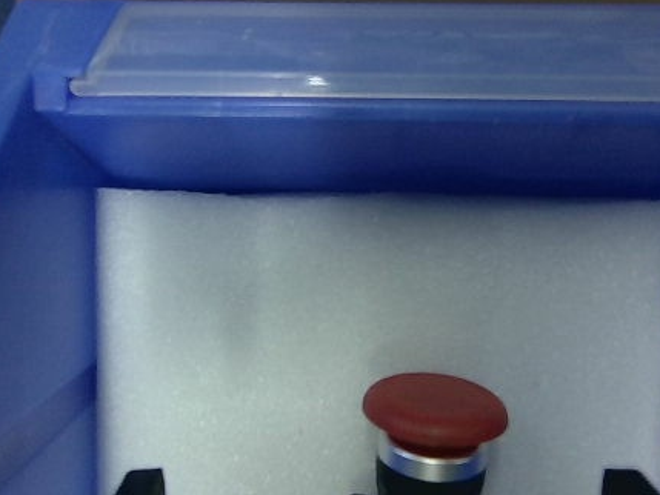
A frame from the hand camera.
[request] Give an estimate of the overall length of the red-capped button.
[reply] 3.6 cm
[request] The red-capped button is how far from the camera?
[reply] 17.9 cm
